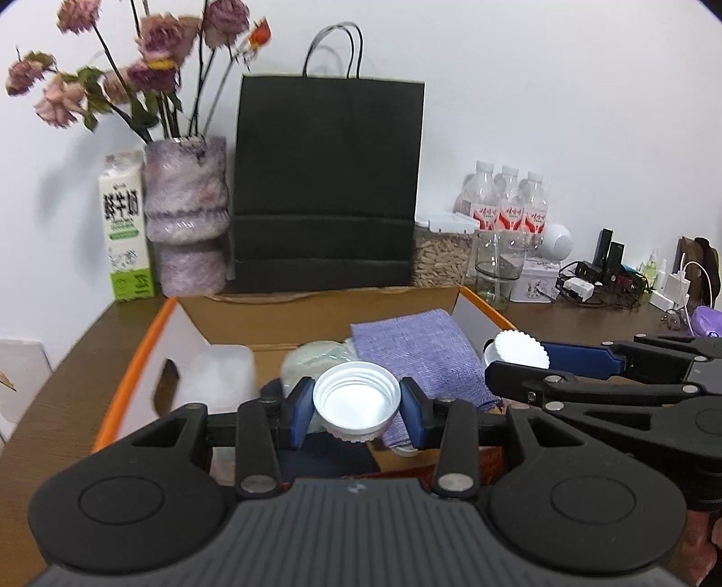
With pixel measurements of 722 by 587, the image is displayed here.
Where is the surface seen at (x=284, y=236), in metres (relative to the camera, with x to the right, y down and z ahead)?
(-0.102, -0.091, 0.455)

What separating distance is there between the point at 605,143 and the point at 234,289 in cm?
86.7

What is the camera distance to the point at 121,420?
0.536 feet

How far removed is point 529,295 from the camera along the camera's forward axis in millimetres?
539

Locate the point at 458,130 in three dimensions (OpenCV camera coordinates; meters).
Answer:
(0.180, -0.309, 0.532)

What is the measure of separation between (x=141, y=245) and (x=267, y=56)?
364 millimetres

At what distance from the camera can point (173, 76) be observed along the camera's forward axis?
0.920 ft

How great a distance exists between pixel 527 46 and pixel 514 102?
142mm

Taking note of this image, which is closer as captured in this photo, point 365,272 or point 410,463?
point 410,463

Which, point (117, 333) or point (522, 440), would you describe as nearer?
point (522, 440)

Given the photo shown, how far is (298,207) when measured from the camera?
44.3 cm

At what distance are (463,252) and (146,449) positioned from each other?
0.516m

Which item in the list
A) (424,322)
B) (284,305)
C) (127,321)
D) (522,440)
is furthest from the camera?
(127,321)

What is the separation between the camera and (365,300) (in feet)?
1.200

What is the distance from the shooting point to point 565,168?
0.591m

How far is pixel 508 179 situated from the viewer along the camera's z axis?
0.560 m

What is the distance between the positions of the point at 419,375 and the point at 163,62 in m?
0.412

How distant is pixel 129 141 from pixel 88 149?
3.78 inches

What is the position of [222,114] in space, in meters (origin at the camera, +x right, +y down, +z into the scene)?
(-0.221, -0.304, 0.455)

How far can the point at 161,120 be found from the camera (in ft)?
1.118

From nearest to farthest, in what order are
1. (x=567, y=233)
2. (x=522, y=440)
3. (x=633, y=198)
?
(x=522, y=440) → (x=567, y=233) → (x=633, y=198)

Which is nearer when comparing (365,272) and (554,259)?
(365,272)

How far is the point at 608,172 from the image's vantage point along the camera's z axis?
23.86 inches
